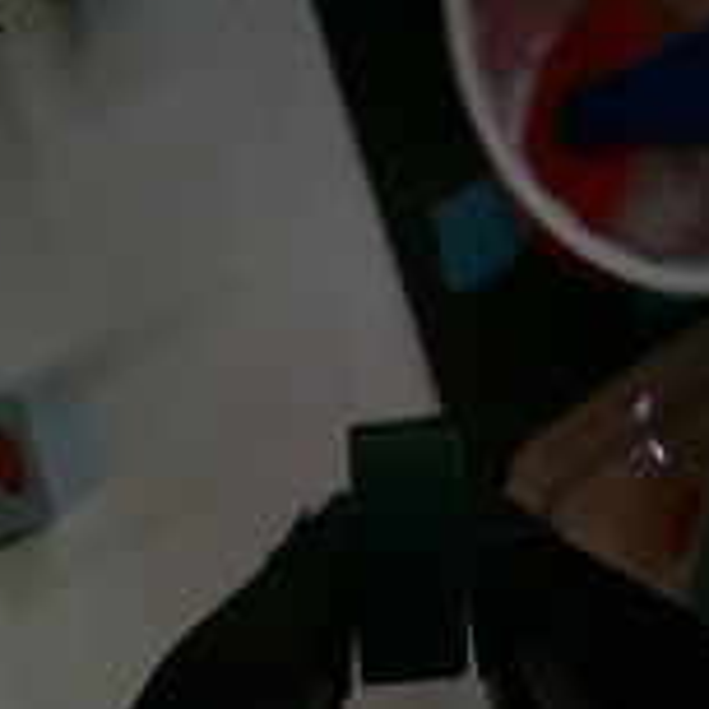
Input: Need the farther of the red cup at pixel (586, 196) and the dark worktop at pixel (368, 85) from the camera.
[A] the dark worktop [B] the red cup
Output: A
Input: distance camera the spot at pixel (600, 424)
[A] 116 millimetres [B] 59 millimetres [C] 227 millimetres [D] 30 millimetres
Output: C
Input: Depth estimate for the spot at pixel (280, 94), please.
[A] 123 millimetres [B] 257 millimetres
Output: B
